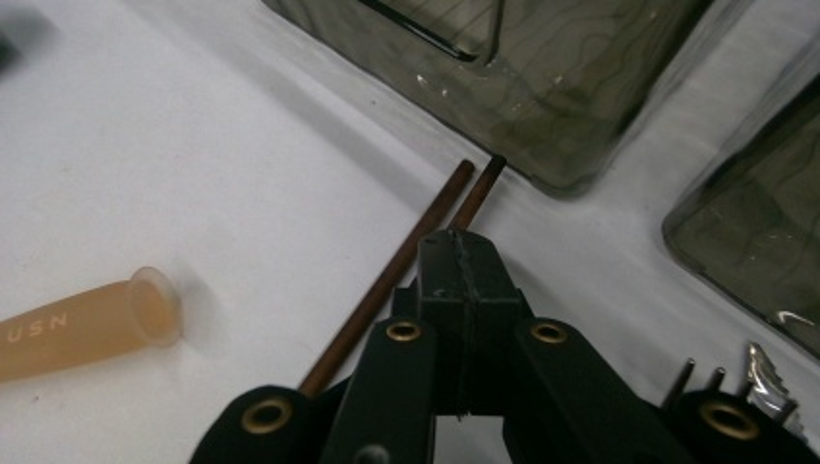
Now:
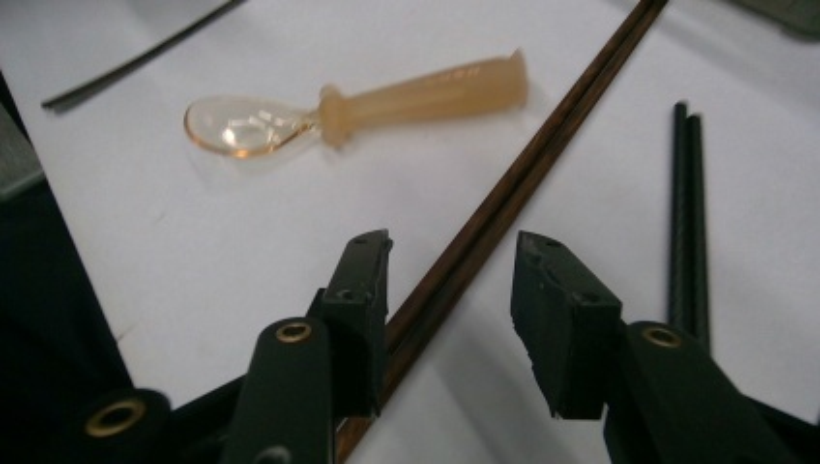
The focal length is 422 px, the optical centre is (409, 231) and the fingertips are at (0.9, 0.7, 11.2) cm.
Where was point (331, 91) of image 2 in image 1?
out of view
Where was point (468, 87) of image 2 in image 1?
[60, 342]
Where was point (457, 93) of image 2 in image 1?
[50, 350]
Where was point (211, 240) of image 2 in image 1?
out of view
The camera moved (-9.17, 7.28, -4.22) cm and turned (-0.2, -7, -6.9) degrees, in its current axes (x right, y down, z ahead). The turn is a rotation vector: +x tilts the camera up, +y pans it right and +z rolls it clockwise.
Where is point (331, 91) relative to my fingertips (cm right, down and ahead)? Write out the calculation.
Same point in image 1: out of view, so can't triangulate
Depth ≈ 16.4 cm
Right of the camera = (x - centre x) · depth / focal length = (331 - 409) · 16.4 / 422 = -3.0 cm
Down from the camera = (y - centre y) · depth / focal length = (91 - 231) · 16.4 / 422 = -5.4 cm
From the fingertips = (right, down, depth) - fingertips = (-3.0, -5.4, 16.4) - (0.9, 0.7, 11.2) = (-3.9, -6.1, 5.2) cm
Would the fingertips close on that exact spot? no
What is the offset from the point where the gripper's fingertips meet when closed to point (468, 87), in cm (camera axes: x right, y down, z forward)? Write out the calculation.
Same point in image 1: (60, 342)
Lens distortion: small
With the camera's turn undone = (60, 342) rotated by (0.2, 7, 6.9) degrees = (130, 295)
Disparity in x = 130 - 468 = -338 px
Pixels from centre = 130 - 409 = -279 px
Depth = (focal length · move right - pixels from centre · move ahead) / disparity = (422 · (-9.17) - (-279) · (-4.22)) / (-338) = (-3869.74 - 1177.38) / (-338) = -5047.12 / (-338) = 14.9 cm
Right of the camera = (x - centre x) · depth / focal length = (468 - 409) · 14.9 / 422 = 2.1 cm
Down from the camera = (y - centre y) · depth / focal length = (87 - 231) · 14.9 / 422 = -5.1 cm
From the fingertips = (right, down, depth) - fingertips = (2.1, -5.1, 14.9) - (0.9, 0.7, 11.2) = (1.2, -5.8, 3.7) cm
Would the fingertips close on that exact spot? no
